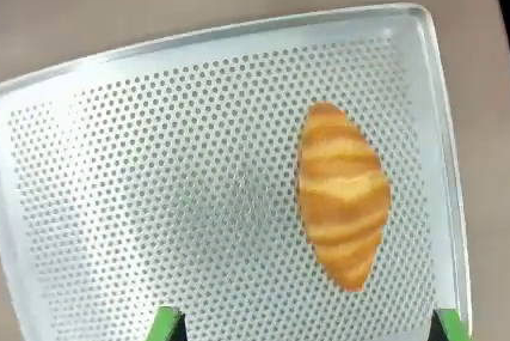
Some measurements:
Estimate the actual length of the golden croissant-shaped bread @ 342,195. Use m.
Approximately 0.139 m.

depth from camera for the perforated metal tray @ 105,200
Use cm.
Approximately 32.9 cm.

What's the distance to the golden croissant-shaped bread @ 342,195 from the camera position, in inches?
Approximately 12.0 in.

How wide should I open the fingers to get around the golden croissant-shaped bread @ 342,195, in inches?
Approximately 2.8 in.

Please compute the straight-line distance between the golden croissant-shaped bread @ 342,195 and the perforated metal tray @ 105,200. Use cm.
Approximately 19.2 cm.

